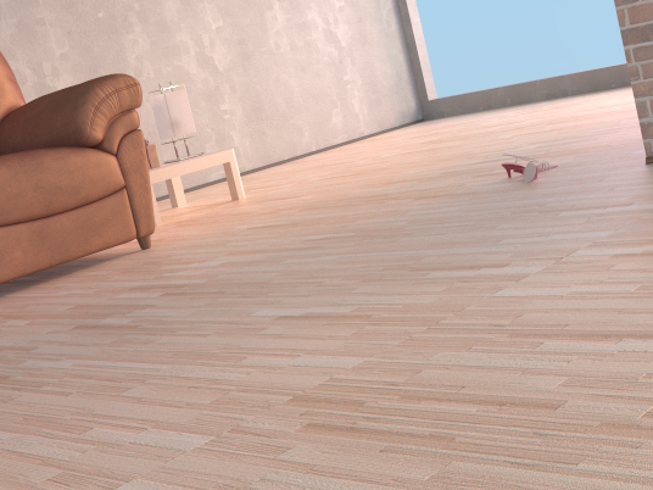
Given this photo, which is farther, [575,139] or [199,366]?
[575,139]

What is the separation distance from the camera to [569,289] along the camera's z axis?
1.94 m

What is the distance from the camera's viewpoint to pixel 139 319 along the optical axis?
8.78ft

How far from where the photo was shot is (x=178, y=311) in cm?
266

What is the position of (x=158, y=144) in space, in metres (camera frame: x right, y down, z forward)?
(-0.94, -0.57, 6.14)

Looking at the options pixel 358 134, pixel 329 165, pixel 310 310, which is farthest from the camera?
pixel 358 134

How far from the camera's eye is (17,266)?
3.68 meters

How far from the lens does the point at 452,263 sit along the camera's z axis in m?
2.42

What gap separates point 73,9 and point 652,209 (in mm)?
4115

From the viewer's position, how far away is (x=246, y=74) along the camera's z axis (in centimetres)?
658

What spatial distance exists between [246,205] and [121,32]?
179cm

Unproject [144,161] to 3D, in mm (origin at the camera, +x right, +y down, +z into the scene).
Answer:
(-670, -310, 4023)

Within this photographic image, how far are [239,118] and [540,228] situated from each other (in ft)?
13.6

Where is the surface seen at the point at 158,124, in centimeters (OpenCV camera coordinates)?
(-79, -57, 513)

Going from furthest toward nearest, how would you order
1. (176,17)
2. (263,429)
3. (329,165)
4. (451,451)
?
1. (176,17)
2. (329,165)
3. (263,429)
4. (451,451)

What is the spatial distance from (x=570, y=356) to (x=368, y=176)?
10.6 ft

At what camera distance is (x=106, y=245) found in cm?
391

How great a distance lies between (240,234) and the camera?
382 centimetres

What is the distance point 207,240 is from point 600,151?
142cm

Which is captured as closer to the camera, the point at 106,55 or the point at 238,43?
the point at 106,55

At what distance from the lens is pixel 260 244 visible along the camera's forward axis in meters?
3.46

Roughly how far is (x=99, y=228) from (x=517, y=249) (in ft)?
6.31

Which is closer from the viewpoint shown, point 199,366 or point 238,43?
point 199,366
